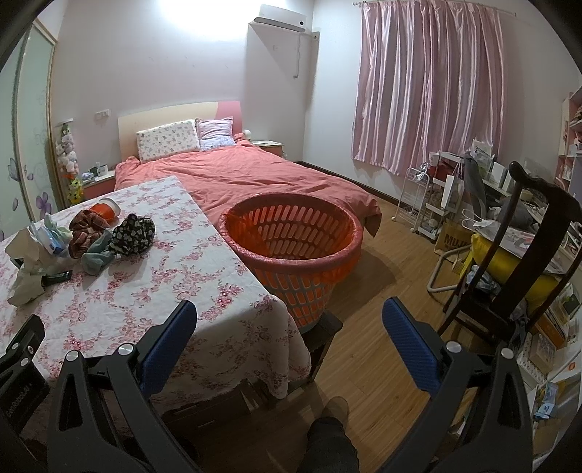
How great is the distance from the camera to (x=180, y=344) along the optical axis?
0.279 ft

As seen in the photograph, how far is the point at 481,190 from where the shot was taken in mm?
853

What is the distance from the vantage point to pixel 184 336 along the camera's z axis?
0.09 metres

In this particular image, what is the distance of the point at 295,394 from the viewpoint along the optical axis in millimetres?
721

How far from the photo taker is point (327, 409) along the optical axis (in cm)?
66.0

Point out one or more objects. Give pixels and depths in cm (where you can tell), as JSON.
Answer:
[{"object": "dark wooden chair", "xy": [524, 255]}, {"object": "white wire cart", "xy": [433, 204]}, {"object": "orange slotted basket", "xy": [295, 244], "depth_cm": 58.6}, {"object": "salmon cover", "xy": [255, 175], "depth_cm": 147.7}]

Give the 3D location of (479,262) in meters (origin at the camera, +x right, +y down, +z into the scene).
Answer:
(0.763, 0.103, 0.675)

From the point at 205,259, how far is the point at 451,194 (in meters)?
1.75

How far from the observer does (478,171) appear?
2.772ft

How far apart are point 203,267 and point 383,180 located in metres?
2.59

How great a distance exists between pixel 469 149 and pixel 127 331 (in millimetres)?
2341

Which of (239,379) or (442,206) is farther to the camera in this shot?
(442,206)

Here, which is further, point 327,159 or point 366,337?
point 327,159

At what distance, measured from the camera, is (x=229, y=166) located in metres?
1.66

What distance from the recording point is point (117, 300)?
0.679ft

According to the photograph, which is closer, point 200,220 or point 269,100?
point 200,220

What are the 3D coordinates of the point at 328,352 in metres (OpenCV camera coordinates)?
(0.161, 0.504, 0.890)

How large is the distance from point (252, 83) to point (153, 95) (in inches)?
48.90
